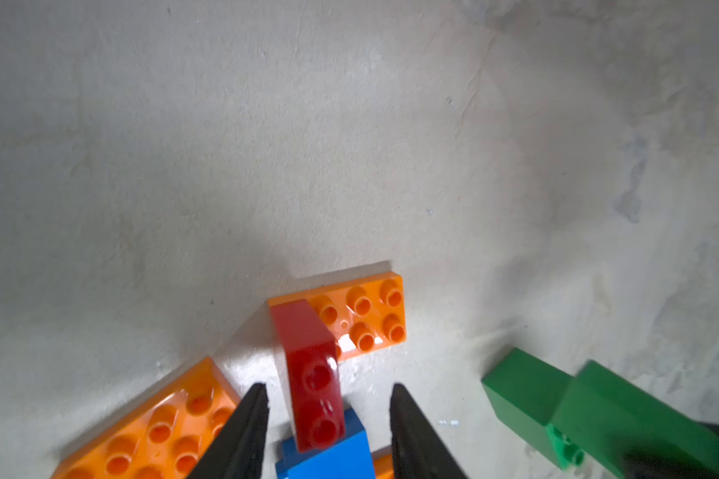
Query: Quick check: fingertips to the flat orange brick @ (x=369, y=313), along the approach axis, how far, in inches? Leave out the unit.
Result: 1.5
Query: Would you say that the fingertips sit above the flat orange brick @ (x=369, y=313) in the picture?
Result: no
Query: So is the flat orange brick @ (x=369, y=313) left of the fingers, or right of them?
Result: right
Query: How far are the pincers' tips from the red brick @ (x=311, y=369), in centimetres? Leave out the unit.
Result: 2.2
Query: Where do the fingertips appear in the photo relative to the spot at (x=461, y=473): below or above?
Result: above
